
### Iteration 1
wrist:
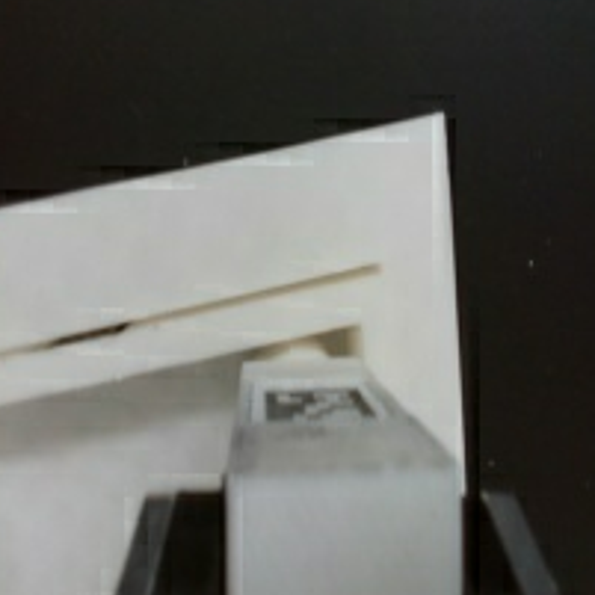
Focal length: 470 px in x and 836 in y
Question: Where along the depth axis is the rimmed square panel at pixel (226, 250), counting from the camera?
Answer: Maybe 12.5 cm.

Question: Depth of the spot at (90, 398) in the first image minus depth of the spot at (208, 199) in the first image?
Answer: The spot at (90, 398) in the first image sits 2.5 cm further back.

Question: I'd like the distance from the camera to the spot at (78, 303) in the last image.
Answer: 12.2 cm.


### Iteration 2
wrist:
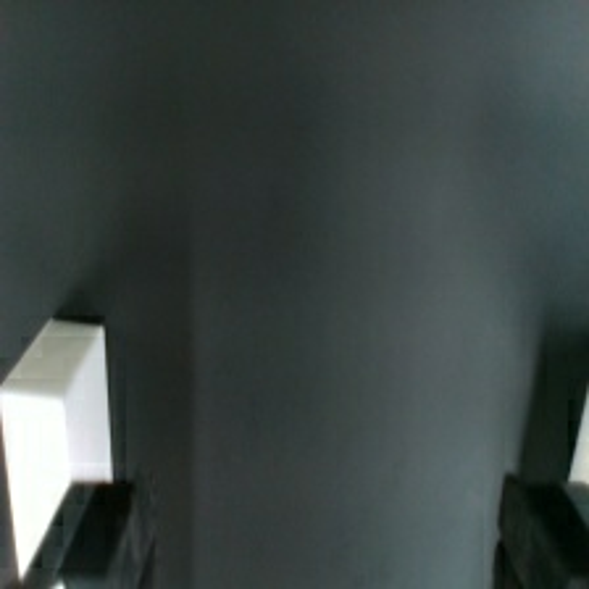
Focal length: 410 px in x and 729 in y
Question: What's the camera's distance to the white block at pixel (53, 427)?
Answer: Looks like 13.1 cm.

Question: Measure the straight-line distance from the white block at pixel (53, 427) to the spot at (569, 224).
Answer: I'd say 18.0 cm.


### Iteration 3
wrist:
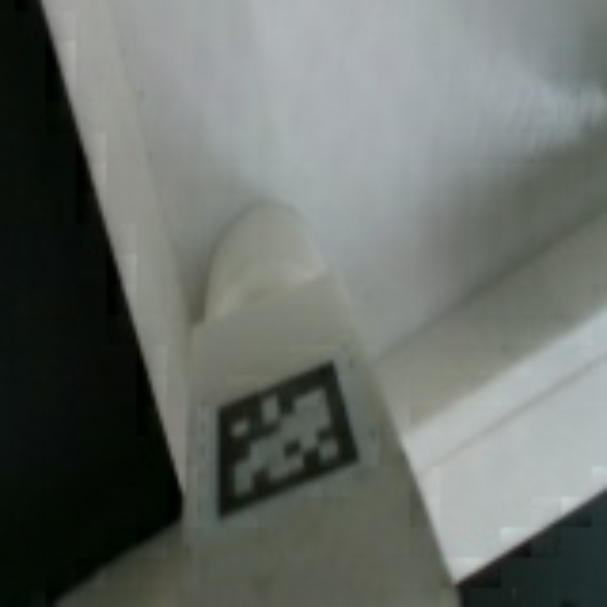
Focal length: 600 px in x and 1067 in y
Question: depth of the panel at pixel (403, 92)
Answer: 14.9 cm.

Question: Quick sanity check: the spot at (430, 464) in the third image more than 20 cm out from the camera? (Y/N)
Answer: N.

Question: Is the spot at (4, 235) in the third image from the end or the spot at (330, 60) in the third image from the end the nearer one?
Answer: The spot at (4, 235) in the third image from the end is closest.

